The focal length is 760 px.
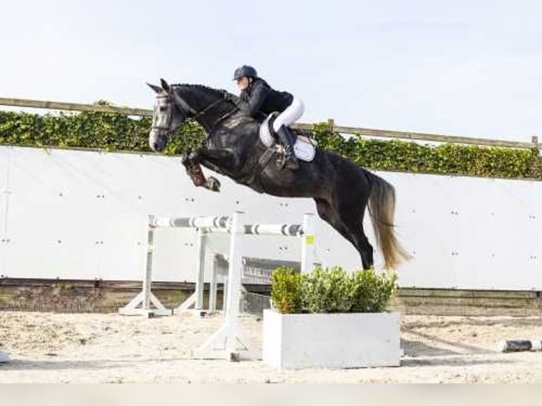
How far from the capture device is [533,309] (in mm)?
10086

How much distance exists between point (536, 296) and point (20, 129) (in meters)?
6.90

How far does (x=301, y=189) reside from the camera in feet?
22.4

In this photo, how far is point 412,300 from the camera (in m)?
9.50

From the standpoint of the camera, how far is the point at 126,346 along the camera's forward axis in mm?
6379

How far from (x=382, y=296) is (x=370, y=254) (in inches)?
64.2

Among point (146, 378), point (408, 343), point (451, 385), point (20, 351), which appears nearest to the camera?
point (451, 385)

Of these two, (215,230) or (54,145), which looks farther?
(54,145)

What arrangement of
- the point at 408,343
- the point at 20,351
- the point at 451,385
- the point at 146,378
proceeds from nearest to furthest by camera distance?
the point at 451,385
the point at 146,378
the point at 20,351
the point at 408,343

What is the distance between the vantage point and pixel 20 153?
8234mm

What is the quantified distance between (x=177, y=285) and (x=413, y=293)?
3.00 m

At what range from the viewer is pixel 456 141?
988 cm

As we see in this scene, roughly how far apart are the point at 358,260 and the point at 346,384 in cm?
521

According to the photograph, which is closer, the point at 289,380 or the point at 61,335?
the point at 289,380

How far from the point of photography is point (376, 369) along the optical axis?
5461mm

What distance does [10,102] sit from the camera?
827cm

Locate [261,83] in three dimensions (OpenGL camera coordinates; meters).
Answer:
(-0.08, 1.01, -6.39)

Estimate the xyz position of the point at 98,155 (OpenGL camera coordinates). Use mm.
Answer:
(-1934, 528, -8484)

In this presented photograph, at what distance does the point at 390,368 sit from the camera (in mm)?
5516

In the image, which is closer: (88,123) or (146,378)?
(146,378)

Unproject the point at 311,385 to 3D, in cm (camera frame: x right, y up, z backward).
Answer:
(22, -98, -407)

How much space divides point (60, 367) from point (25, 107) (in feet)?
13.2

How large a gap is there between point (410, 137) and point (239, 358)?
481 centimetres
